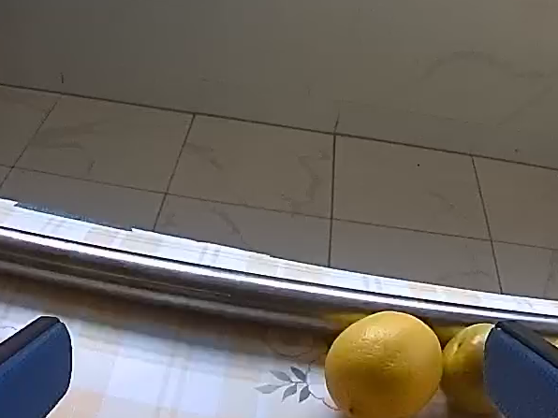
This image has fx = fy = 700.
Would a small pan to the right move the lemon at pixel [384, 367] closer to the edge of the picture?
Answer:
no
Turning the image 90 degrees counterclockwise, in which half would the lemon land, bottom or top?
Answer:
top
